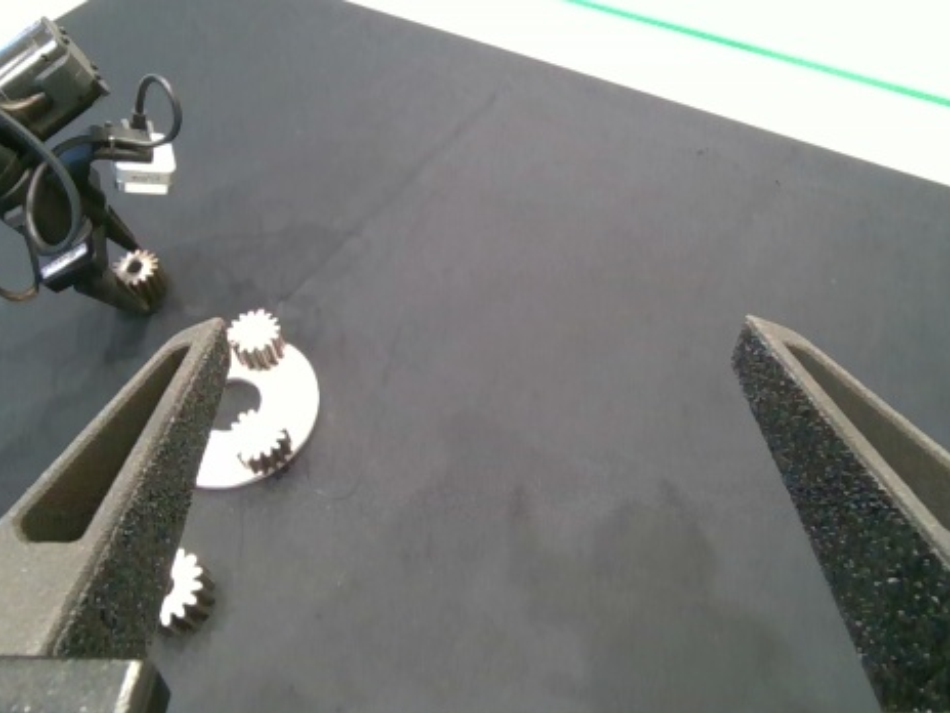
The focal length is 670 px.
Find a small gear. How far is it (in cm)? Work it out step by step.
Position in the image: (254, 330)
Edge pixels: (245, 315), (272, 368)
Size in pixels = √((272 − 245)² + (368 − 315)²) = 59 px
Physical size ≈ 4.8 cm
Distance from the camera = focal length × physical size ÷ size in pixels = 670 × 4.8 ÷ 59 = 54.5 cm
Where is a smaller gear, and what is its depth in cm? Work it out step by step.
Position in the image: (263, 441)
Edge pixels: (231, 427), (285, 460)
Size in pixels = √((285 − 231)² + (460 − 427)²) = 63 px
Physical size ≈ 4.5 cm
Distance from the camera = focal length × physical size ÷ size in pixels = 670 × 4.5 ÷ 63 = 47.9 cm
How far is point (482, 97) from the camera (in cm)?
74.0
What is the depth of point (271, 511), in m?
0.481
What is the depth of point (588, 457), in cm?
49.2
